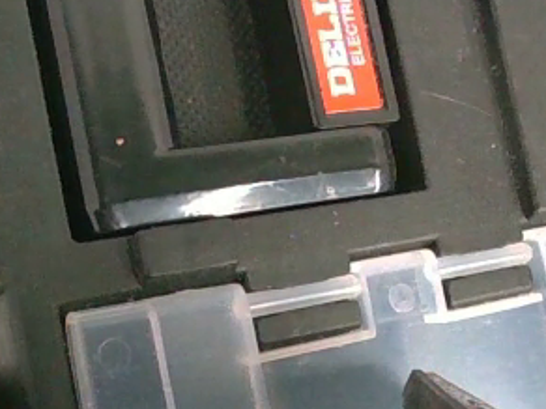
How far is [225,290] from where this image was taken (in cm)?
17.3

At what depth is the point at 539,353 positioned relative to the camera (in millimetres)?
206

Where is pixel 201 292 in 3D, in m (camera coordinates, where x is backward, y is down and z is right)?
(-0.171, 0.021, -0.017)

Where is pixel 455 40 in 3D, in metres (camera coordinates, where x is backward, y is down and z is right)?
(-0.215, -0.045, 0.050)

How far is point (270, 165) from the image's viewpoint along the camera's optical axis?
0.610ft

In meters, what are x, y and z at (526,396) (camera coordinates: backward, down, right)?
(-0.201, 0.053, 0.069)

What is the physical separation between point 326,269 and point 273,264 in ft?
0.047

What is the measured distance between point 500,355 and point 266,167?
0.082 metres

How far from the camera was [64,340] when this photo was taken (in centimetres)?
15.8

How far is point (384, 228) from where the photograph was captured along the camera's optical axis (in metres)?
0.194

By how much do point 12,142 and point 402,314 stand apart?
106mm

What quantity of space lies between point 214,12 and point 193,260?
7.3 cm

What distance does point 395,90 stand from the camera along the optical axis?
0.686 ft

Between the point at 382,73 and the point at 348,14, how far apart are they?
18 millimetres

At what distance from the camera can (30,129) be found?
16.5cm

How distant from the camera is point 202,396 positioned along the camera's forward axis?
0.165m

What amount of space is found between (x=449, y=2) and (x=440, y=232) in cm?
6.5

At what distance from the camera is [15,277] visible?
15.7 centimetres
